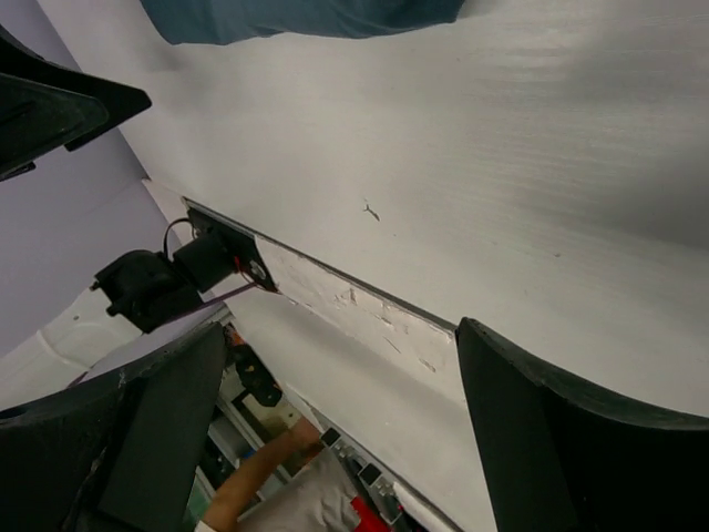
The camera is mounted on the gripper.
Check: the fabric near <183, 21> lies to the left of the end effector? yes
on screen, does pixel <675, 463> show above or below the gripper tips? In the image, pixel <675, 463> is below the gripper tips.
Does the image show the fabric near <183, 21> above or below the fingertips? The fabric near <183, 21> appears above the fingertips in the image.
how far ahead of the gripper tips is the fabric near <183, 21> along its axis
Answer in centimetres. 20.5 cm or so.
